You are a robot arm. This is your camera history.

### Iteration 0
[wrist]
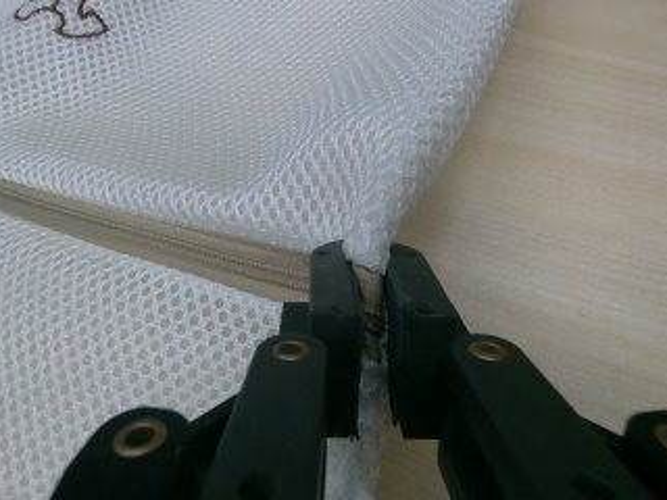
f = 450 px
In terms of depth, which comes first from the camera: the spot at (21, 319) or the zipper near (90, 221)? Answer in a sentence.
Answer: The nearer one is the spot at (21, 319).

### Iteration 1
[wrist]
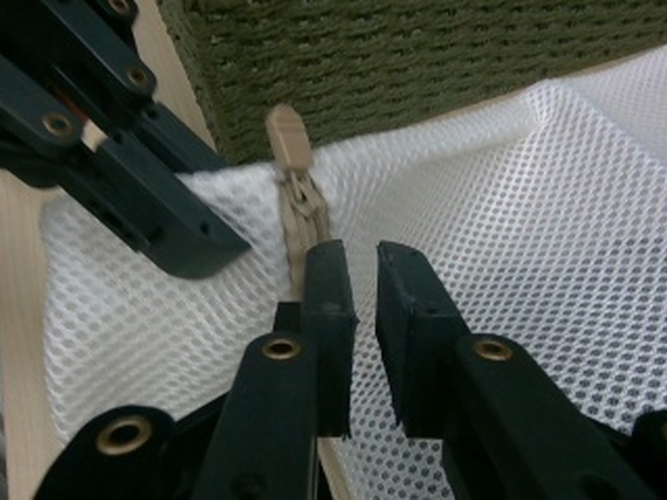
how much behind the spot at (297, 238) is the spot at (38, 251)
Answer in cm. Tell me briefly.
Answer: Approximately 13.7 centimetres.
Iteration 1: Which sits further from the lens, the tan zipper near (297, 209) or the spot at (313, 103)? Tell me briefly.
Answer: Farther: the spot at (313, 103)
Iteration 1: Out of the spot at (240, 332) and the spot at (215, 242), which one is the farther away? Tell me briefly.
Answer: the spot at (240, 332)
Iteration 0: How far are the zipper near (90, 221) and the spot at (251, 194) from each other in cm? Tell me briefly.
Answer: Around 7.0 centimetres.
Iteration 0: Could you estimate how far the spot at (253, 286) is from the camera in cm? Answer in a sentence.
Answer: The depth is 13.7 centimetres.
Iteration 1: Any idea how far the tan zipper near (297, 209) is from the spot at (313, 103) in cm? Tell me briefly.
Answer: 15.8 centimetres or so.
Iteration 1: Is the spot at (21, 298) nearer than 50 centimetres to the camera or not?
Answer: yes
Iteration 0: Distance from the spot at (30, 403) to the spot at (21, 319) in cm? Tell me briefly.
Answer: Somewhere around 3.0 centimetres.
